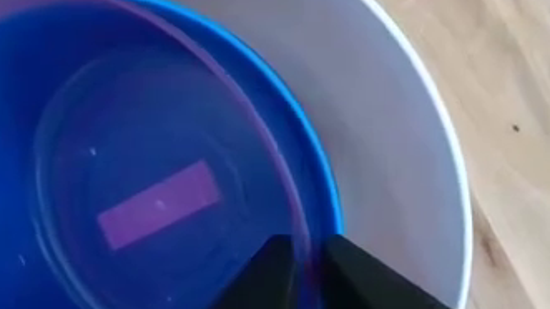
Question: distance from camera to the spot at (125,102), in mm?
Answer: 143 mm.

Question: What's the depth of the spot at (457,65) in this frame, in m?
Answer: Close to 0.167 m.

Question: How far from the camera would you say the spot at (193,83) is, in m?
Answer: Estimated at 0.138 m.

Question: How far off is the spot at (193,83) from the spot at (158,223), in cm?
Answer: It comes to 4.2 cm.

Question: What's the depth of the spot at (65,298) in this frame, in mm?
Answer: It's roughly 156 mm from the lens.

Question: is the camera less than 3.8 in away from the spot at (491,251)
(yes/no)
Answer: No

